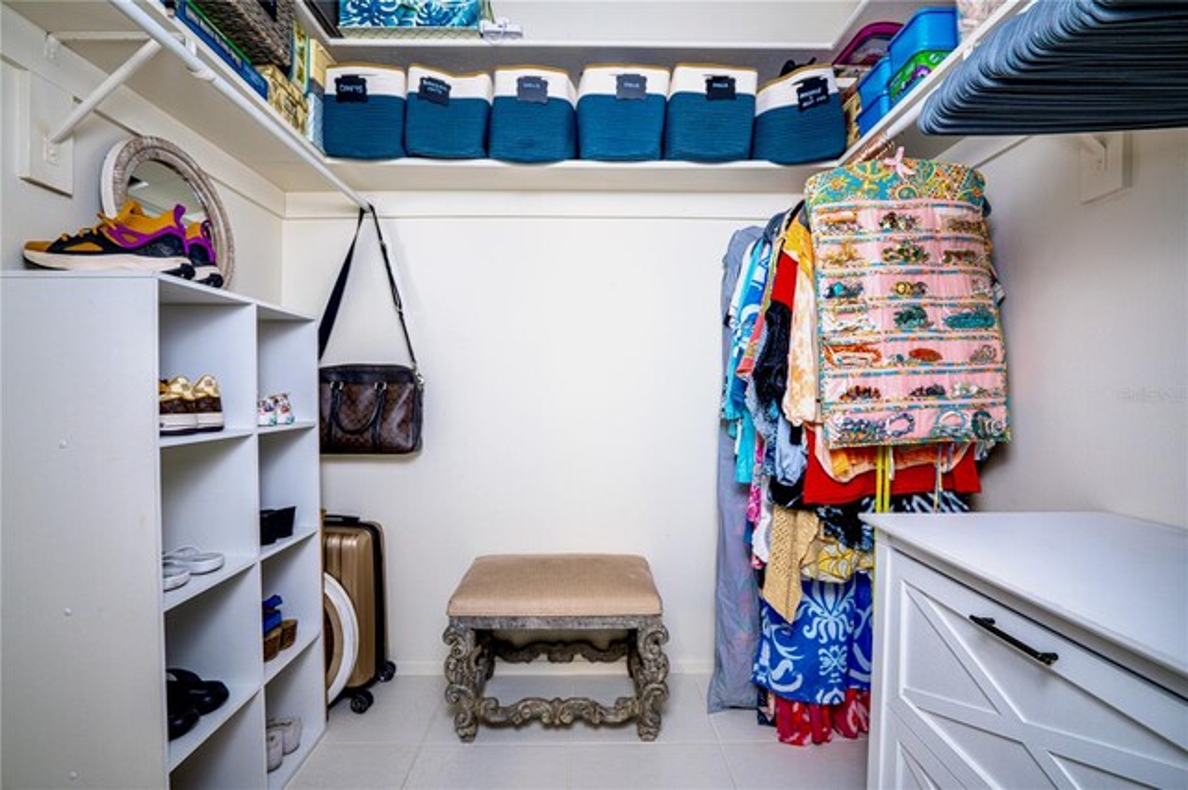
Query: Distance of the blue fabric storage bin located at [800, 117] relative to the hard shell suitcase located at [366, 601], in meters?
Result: approx. 1.749 meters
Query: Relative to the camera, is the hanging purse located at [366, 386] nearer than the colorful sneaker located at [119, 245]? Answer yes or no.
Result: no
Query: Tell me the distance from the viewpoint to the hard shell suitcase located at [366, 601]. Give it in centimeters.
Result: approx. 158.9 centimeters
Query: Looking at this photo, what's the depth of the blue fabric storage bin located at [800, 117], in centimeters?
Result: approx. 146.4 centimeters
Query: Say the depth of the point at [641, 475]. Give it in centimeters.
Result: approx. 172.2 centimeters
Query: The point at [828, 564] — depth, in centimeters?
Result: approx. 132.4 centimeters
